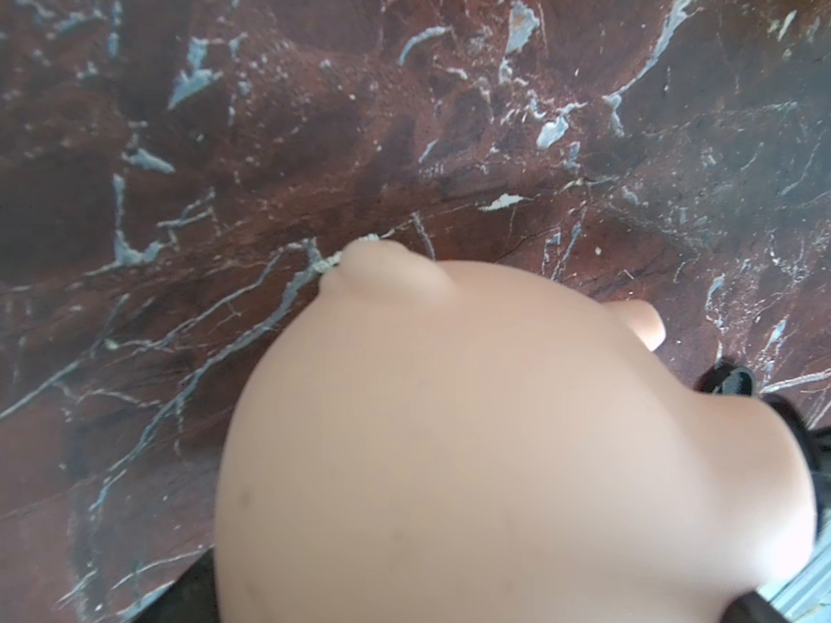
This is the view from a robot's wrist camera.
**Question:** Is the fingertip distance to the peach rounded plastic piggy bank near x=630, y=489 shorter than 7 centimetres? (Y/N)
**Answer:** Y

